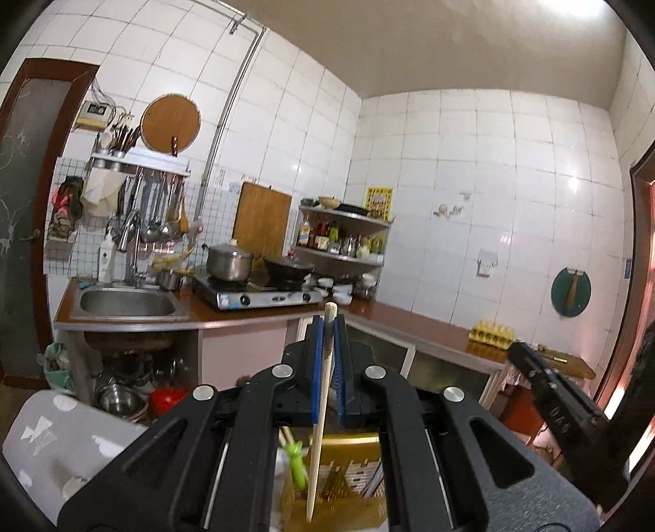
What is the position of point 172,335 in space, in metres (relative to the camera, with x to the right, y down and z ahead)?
(-0.656, 0.316, 0.895)

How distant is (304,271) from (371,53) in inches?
70.93

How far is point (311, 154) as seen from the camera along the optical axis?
194.8cm

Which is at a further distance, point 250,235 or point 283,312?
point 250,235

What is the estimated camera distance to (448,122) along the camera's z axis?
1715mm

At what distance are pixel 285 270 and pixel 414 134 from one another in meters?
1.603

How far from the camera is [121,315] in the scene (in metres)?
0.710

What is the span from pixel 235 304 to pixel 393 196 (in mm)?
1548

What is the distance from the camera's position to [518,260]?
1.379 metres

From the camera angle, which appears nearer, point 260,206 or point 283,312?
point 283,312

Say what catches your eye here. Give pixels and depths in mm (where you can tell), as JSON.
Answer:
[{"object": "yellow slotted utensil holder", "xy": [352, 471], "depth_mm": 275}, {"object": "grey patterned cloth", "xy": [53, 442]}, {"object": "corner shelf", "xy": [340, 242], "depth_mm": 1996}, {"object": "green utensil", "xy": [297, 456], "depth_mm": 242}, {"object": "pale wooden chopstick", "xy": [318, 430]}, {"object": "pot", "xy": [229, 262], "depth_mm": 1176}]

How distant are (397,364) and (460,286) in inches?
29.97

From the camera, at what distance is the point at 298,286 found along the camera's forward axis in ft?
4.970

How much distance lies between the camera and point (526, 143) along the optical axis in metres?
1.304

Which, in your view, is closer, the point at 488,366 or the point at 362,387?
the point at 362,387

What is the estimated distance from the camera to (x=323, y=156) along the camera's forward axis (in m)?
2.053

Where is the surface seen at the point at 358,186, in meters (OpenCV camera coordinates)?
(0.290, -0.687, 2.260)

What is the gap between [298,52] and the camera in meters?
1.568
